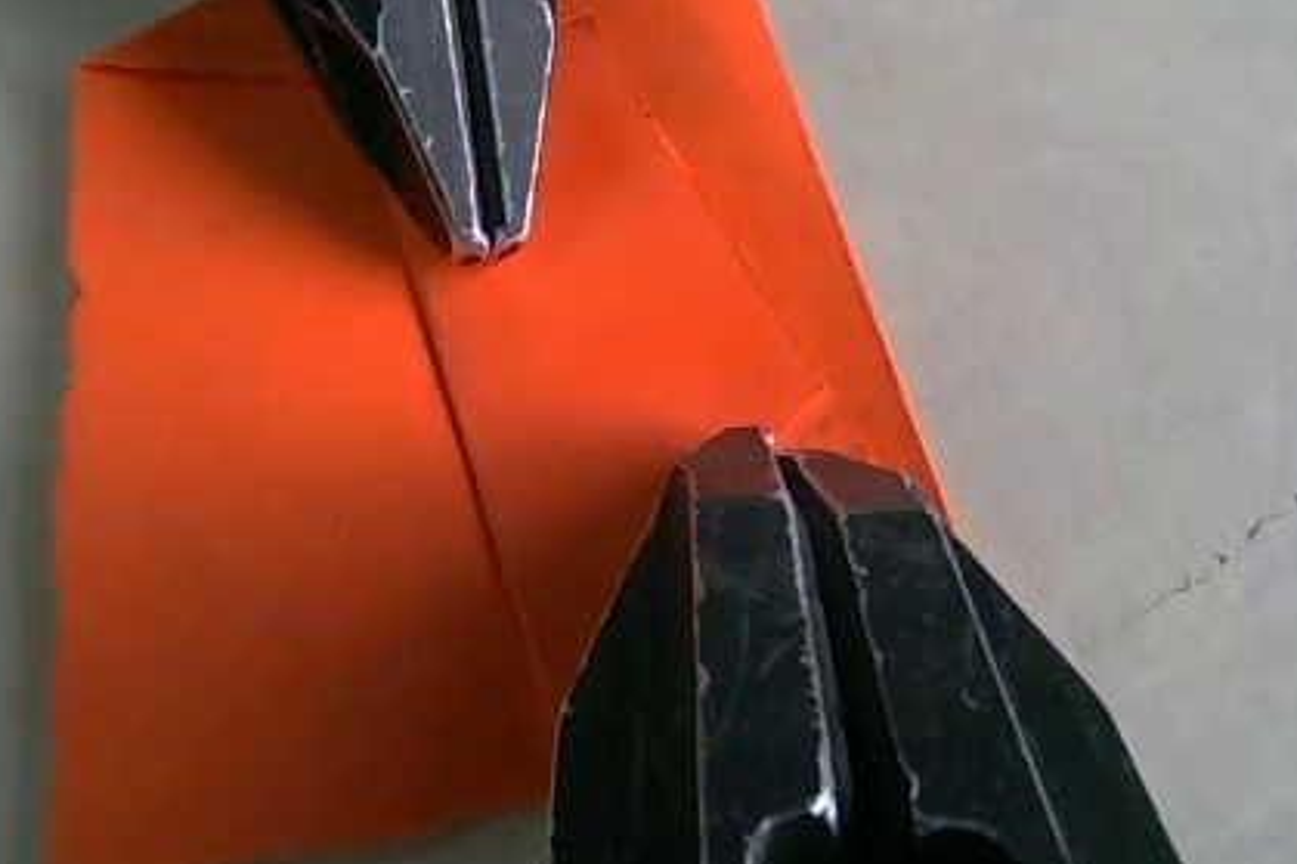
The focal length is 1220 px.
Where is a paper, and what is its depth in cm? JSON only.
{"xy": [366, 466], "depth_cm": 10.5}
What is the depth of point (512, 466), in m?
0.106
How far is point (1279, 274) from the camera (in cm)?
12.7
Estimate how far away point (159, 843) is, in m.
0.087
